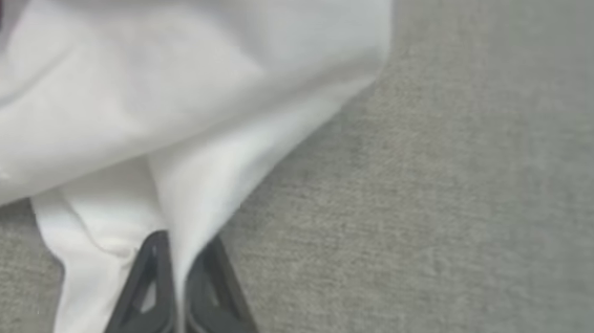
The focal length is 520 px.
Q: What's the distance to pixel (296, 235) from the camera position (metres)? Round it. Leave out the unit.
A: 0.10
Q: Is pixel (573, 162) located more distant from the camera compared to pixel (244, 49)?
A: yes
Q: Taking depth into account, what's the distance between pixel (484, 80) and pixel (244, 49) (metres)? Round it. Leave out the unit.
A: 0.07
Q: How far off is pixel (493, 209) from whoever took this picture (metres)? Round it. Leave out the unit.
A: 0.11
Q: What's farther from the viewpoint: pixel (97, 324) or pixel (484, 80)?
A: pixel (484, 80)
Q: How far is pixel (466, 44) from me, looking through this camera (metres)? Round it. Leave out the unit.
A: 0.14
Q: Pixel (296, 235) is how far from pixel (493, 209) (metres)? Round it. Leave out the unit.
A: 0.04
